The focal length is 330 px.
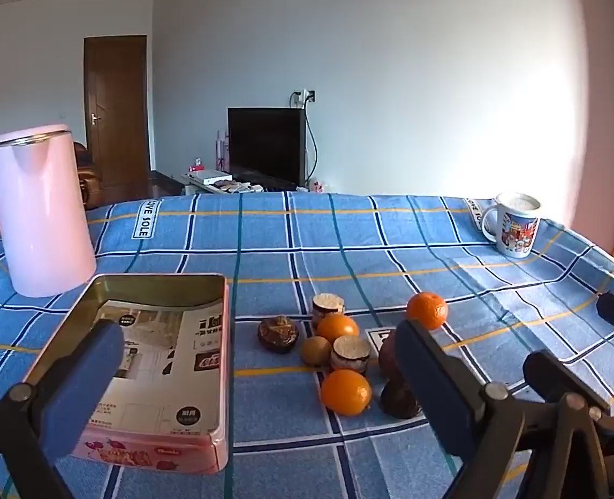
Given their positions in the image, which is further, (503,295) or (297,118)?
(297,118)

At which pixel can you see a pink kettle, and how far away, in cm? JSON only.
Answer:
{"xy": [40, 211], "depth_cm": 29.1}

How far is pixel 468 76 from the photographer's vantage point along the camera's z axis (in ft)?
3.653

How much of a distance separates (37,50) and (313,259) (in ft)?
14.368

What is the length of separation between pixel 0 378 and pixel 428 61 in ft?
5.357

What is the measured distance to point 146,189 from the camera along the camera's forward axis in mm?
3726

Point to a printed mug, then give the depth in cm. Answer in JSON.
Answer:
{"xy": [514, 224], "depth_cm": 49.2}

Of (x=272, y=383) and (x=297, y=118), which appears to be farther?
(x=297, y=118)

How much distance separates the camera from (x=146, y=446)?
15.1 cm

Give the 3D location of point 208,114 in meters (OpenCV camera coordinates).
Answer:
(-0.870, -1.222, 2.689)

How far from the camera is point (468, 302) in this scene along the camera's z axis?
38.2 cm

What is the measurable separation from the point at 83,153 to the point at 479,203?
3672 mm

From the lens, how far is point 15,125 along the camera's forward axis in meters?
2.496

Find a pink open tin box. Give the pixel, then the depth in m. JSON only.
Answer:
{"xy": [154, 377], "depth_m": 0.244}

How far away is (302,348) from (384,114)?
1451mm

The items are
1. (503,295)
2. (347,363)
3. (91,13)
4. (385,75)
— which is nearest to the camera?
(347,363)

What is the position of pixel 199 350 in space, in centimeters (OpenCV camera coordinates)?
(-9.6, 9.5, 28.0)

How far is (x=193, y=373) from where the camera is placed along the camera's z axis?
0.839ft

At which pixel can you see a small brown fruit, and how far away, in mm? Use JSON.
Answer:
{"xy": [316, 350], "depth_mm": 275}

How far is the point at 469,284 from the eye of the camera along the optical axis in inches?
16.59

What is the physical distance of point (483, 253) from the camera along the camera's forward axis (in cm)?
52.5
